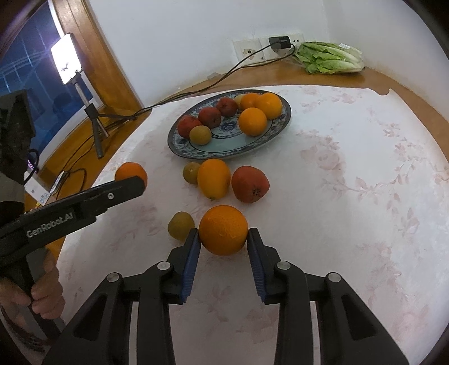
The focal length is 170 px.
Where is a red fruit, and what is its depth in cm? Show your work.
Pixel: (250, 184)
Edges: (238, 168), (259, 199)
Apparent size = √((259 - 238)² + (199 - 168)²) = 37 px
Real size ≈ 3.2 cm
Depth = focal length × real size / apparent size = 170 × 3.2 / 37 = 14.7 cm
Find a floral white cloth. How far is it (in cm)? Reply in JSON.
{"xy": [351, 168], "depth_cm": 14.1}
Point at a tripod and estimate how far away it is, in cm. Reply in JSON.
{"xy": [94, 118], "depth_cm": 34.1}
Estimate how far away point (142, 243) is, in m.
0.157
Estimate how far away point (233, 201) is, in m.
0.159
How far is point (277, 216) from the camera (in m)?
0.138
